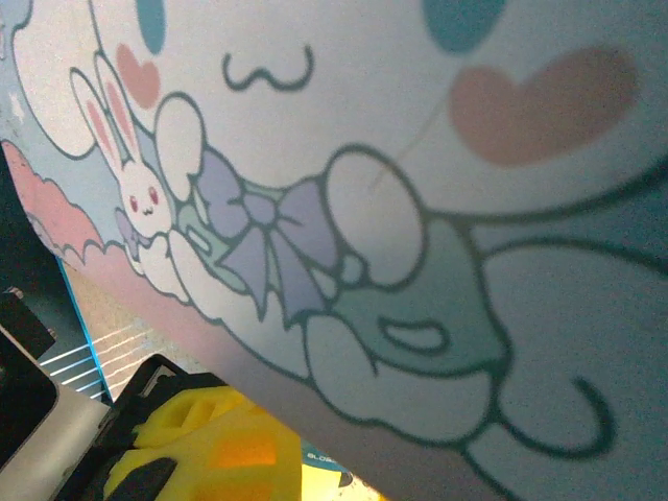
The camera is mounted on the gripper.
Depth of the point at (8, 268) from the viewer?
49.4 centimetres or so.
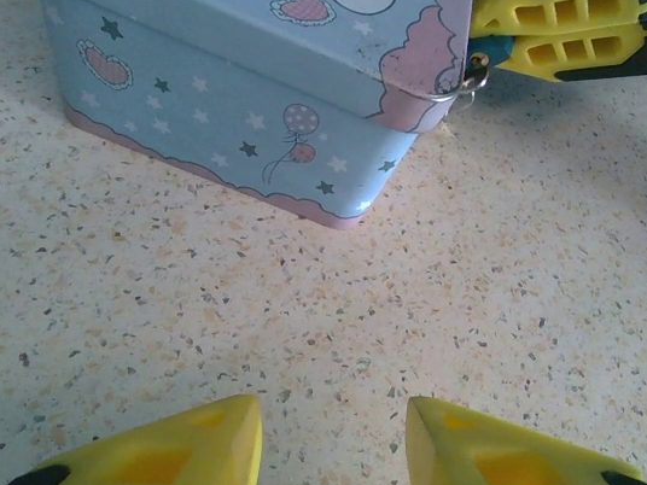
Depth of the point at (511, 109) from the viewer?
26.9 centimetres or so.
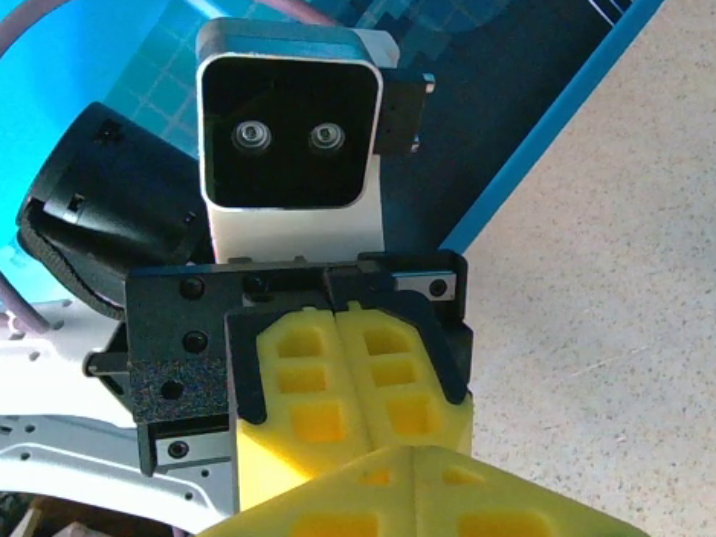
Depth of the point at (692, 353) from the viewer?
38.2 centimetres or so.
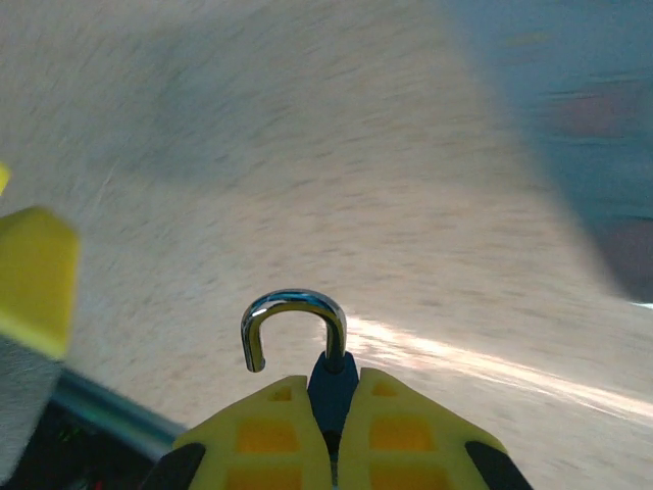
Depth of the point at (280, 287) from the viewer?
22.9 centimetres or so.
